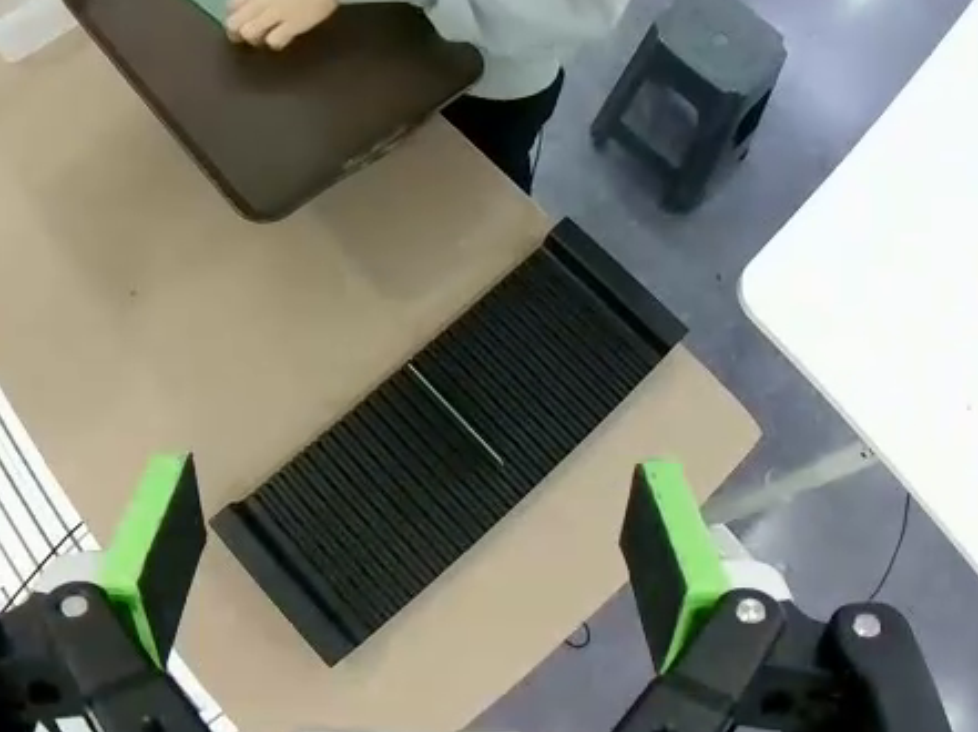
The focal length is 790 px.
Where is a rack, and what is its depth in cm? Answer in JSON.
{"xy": [358, 533], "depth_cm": 72.1}
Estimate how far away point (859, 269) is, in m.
0.86
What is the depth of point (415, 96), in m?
0.77
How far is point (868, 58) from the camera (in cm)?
210.5
